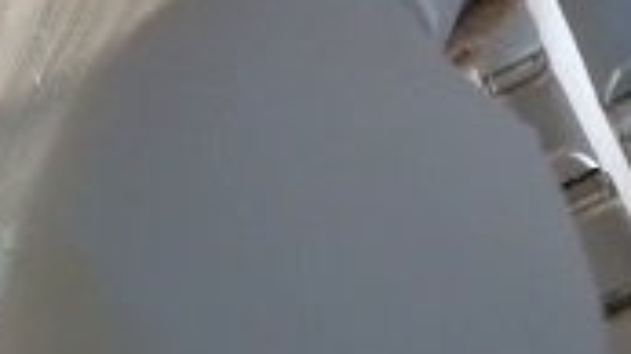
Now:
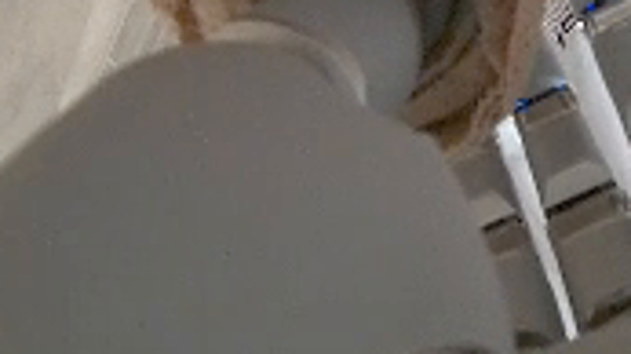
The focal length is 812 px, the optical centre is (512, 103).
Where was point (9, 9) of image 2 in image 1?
out of view
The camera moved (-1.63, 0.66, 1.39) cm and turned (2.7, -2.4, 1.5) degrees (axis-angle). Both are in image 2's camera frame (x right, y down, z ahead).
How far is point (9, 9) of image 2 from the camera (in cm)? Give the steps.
Match in image 1: out of view, so can't triangulate
Estimated depth ~ 18.4 cm
